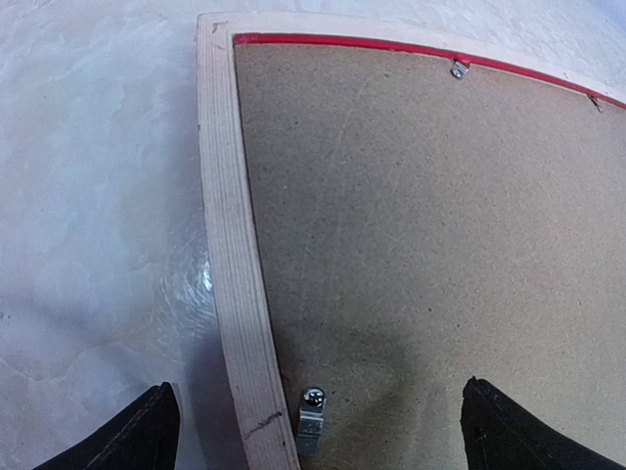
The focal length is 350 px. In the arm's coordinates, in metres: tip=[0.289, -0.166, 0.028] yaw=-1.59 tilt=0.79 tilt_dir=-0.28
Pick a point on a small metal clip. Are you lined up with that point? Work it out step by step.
Small metal clip: at (314, 397)
Going straight down, the gripper lands at: (311, 402)
Offset right in the image ≈ 0.001 m
Offset up in the image ≈ 0.002 m
Image right, in the arm's axes = (cos(yaw), sin(yaw)) = (cos(-1.59), sin(-1.59)) = (-0.019, -1.000)
Image up, in the arm's axes = (-sin(yaw), cos(yaw)) = (1.000, -0.019)
Move = offset right × image right + offset up × image up = 0.001 × (-0.019, -1.000) + 0.002 × (1.000, -0.019) = (0.002, -0.001) m
Target = tip + move = (0.289, -0.166) + (0.002, -0.001) = (0.291, -0.167) m
Length of the move = √(0.002² + (-0.001)²) = 0.002 m
Lined up (within 0.02 m)? 0.002 < 0.02, so yes
